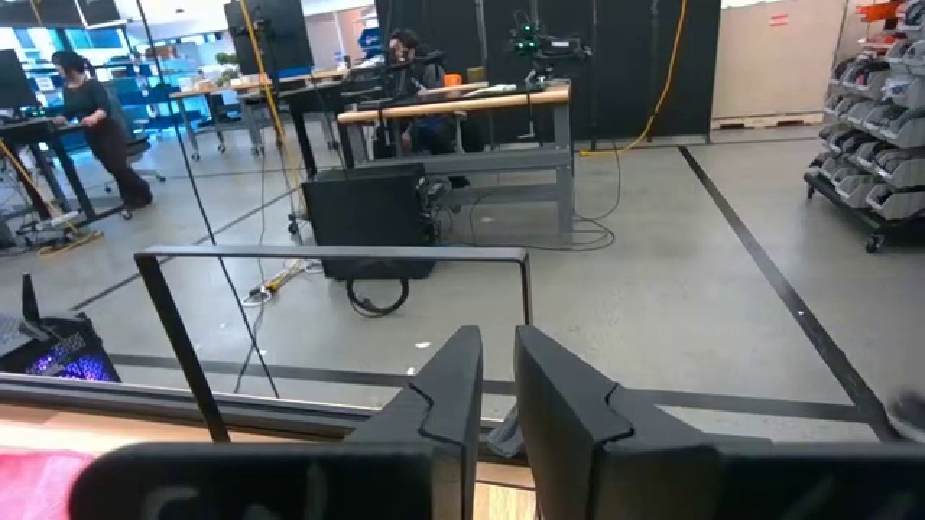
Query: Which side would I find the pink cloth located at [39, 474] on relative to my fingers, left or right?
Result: left
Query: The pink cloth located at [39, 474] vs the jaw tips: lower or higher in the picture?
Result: lower
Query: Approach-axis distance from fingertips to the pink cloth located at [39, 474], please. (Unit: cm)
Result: 16.2
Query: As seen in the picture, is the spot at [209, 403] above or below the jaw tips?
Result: below
